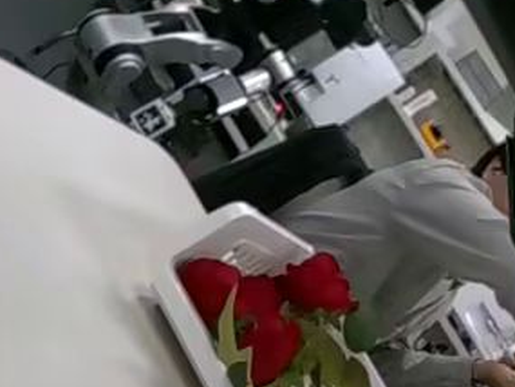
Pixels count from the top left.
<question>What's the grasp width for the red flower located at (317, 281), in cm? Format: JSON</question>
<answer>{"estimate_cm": 6.8}</answer>
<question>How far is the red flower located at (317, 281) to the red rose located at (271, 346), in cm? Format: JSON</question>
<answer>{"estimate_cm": 11.9}</answer>
